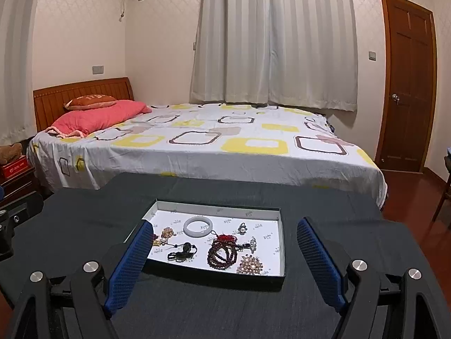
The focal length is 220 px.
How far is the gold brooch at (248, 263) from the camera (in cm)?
39.6
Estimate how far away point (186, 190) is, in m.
0.699
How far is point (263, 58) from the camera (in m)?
1.807
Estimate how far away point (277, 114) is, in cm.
164.4
